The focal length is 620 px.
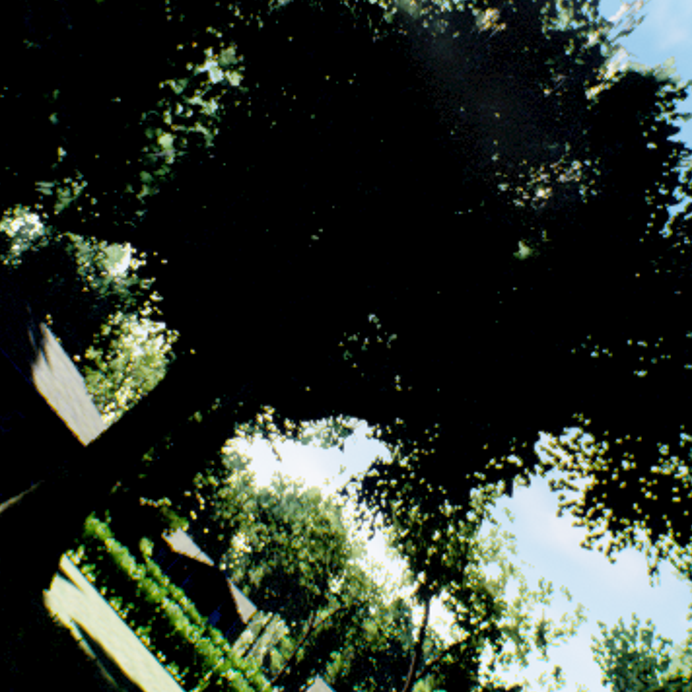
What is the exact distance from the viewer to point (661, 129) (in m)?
19.5

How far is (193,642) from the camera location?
107ft

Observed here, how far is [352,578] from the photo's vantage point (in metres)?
77.2

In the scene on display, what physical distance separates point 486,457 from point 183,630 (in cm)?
1712

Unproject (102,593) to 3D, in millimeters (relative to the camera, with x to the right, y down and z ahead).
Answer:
(-11587, 11397, 32430)

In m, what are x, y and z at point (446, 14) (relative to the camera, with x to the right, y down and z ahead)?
(2.74, -9.05, 15.63)

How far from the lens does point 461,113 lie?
813 inches

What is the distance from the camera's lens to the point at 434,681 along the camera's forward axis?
5709 centimetres

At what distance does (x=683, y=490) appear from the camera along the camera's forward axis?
20.1 m

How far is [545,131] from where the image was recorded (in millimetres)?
20326

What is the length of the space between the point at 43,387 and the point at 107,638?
8.95m

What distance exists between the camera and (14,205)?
40.0 metres

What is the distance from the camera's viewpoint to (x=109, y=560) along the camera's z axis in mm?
33141

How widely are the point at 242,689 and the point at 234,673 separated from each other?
2.42 ft

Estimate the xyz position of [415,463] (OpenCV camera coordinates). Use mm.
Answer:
(2899, 4652, 27159)
